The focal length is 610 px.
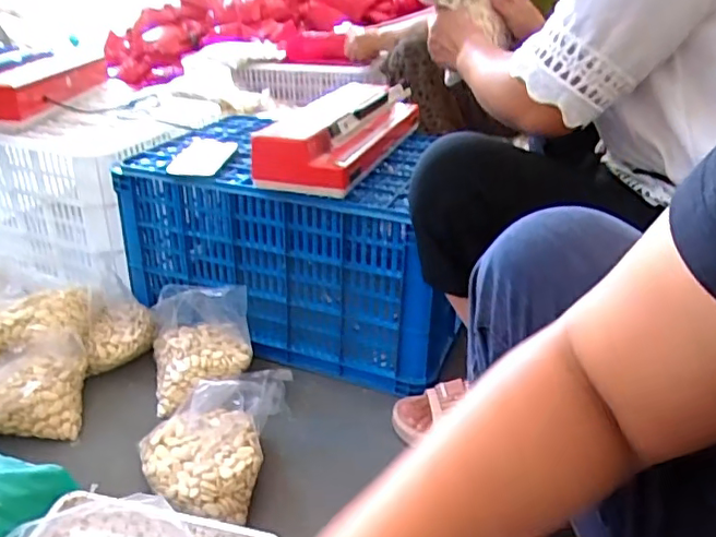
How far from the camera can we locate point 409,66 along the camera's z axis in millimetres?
1441

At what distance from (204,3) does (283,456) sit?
197.1 cm

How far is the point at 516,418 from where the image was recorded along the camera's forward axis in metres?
0.337

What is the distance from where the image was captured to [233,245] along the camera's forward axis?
3.180ft

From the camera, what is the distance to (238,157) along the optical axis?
1011 mm

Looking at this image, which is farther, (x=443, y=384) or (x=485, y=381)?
(x=443, y=384)

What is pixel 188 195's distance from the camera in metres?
0.967

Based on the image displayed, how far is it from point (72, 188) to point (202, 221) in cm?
25.9

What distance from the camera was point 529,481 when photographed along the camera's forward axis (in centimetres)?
33.7

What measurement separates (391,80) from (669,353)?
1354 mm

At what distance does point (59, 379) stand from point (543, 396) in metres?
0.766

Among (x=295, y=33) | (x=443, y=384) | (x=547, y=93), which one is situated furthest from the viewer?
(x=295, y=33)

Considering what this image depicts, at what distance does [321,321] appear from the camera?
963 mm

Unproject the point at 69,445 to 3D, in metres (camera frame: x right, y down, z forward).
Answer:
(-0.405, 0.249, 0.846)

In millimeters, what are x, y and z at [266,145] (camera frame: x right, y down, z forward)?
(-130, -175, 871)

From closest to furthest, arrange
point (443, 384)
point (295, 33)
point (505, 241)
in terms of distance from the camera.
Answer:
1. point (505, 241)
2. point (443, 384)
3. point (295, 33)

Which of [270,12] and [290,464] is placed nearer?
[290,464]

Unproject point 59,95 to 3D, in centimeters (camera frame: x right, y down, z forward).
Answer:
(-64.1, -37.1, 129.2)

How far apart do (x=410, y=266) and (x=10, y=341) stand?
0.623 m

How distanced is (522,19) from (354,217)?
46.7cm

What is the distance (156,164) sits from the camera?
1011mm

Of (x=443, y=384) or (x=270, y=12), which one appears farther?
(x=270, y=12)

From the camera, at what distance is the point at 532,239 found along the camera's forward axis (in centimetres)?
45.9
